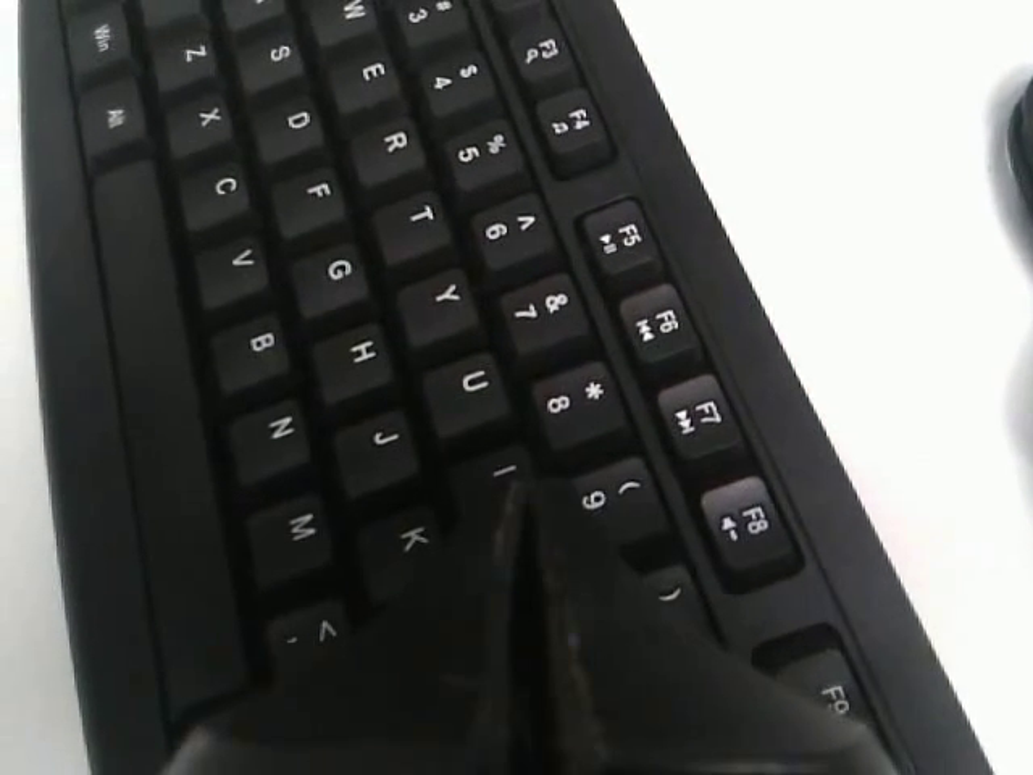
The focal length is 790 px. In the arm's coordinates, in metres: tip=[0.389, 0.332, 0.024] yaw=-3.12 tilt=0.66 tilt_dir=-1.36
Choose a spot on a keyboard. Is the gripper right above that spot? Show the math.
Keyboard: at (325, 291)
Going straight down, the gripper lands at: (535, 581)
Gap right in the image: about -0.043 m
Gap up in the image: about 0.056 m
Image right, in the arm's axes = (cos(yaw), sin(yaw)) = (cos(-3.12), sin(-3.12)) = (-1.000, -0.022)
Image up, in the arm's axes = (-sin(yaw), cos(yaw)) = (0.022, -1.000)
Move = gap right * image right + gap up * image up = -0.043 * (-1.000, -0.022) + 0.056 * (0.022, -1.000) = (0.044, -0.055) m
Target = tip + move = (0.389, 0.332) + (0.044, -0.055) = (0.433, 0.277) m
Distance to move = sqrt(0.044^2 + (-0.055)^2) = 0.070 m
Lined up (within 0.02 m)? 0.070 >= 0.02, so no
